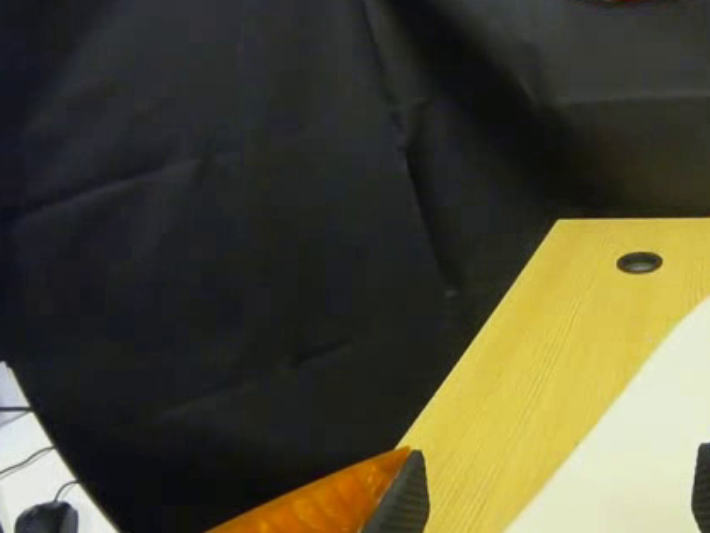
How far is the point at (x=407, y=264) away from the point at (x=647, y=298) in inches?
17.7

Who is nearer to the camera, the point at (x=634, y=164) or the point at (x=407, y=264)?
point at (x=634, y=164)

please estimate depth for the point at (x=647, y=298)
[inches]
17.9

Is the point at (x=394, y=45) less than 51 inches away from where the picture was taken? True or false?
True

